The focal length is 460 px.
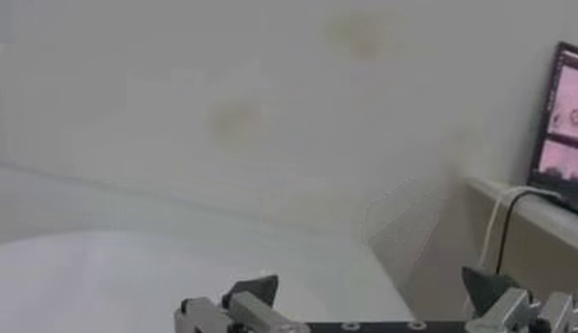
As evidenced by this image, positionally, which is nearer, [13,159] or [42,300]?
[42,300]

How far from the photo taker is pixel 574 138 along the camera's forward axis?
0.751 meters

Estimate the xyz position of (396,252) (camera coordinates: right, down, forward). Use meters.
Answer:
(0.189, 0.151, 0.784)

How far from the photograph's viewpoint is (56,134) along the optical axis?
0.691 m

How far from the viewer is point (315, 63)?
2.324ft

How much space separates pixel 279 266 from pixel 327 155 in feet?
0.743

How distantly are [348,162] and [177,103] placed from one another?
0.905ft

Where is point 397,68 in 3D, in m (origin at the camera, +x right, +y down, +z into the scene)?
(0.176, -0.157, 0.724)

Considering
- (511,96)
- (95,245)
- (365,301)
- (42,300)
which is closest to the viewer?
(42,300)

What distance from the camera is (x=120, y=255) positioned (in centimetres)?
47.9

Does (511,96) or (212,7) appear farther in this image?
(511,96)

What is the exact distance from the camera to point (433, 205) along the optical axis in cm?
77.5

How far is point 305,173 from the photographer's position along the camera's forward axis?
0.740 metres

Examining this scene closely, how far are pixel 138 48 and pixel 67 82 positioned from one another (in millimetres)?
107

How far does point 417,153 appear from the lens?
75.5 cm

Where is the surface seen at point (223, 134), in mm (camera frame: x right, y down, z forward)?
(-96, -48, 714)

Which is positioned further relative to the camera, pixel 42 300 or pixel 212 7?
pixel 212 7

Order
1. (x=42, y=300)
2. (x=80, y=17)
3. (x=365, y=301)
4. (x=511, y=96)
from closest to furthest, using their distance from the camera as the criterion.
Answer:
(x=42, y=300)
(x=365, y=301)
(x=80, y=17)
(x=511, y=96)

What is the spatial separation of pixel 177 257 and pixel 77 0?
0.395m

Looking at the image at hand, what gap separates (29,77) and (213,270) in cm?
39.4

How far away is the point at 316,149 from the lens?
73.4cm

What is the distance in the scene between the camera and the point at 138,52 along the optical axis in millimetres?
681

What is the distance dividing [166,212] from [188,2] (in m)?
0.298
